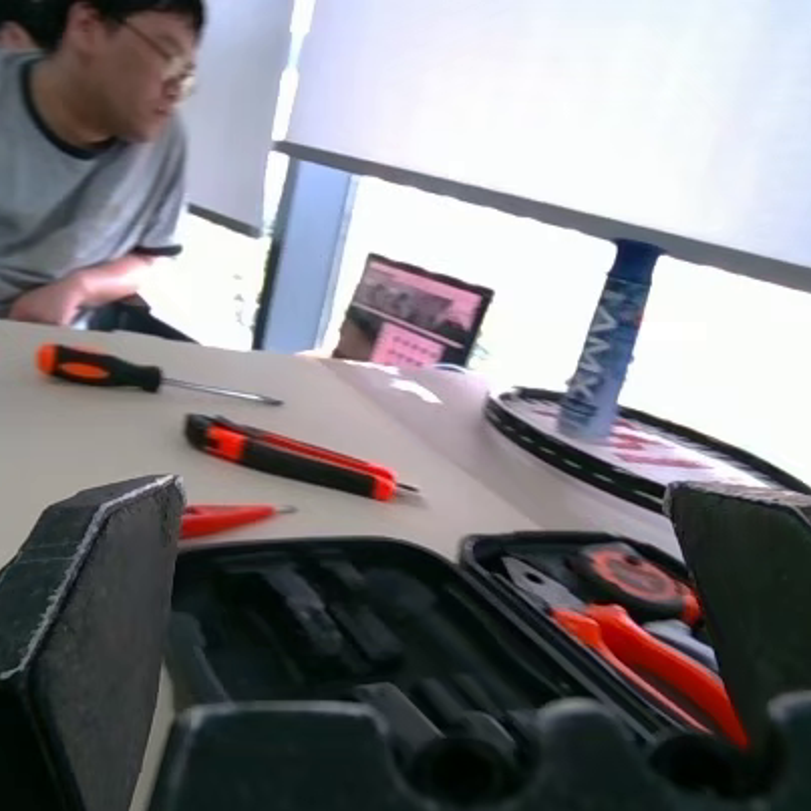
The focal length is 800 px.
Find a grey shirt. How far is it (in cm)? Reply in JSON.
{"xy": [23, 170], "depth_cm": 110.8}
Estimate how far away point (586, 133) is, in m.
1.004
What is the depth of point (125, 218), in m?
1.275
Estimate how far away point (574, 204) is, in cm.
101.6
